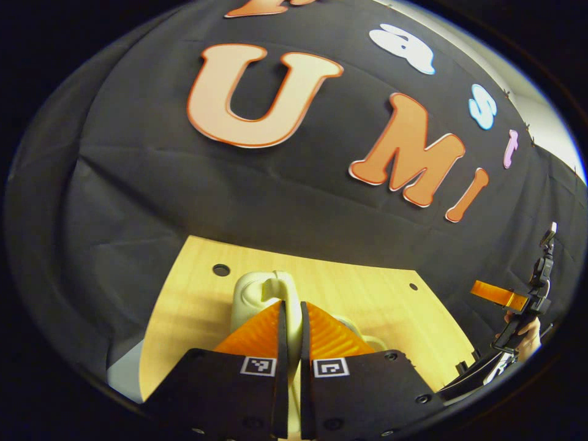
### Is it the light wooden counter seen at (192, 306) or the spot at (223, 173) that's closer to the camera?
the light wooden counter seen at (192, 306)

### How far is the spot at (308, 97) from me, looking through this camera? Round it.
roughly 0.36 meters

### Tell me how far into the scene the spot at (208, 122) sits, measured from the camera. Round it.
roughly 0.38 meters

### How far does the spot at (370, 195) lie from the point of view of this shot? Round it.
roughly 0.55 meters

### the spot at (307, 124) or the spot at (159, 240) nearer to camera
the spot at (307, 124)

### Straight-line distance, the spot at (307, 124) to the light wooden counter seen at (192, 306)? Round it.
roughly 0.58 meters

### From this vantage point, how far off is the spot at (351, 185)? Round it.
roughly 0.53 meters

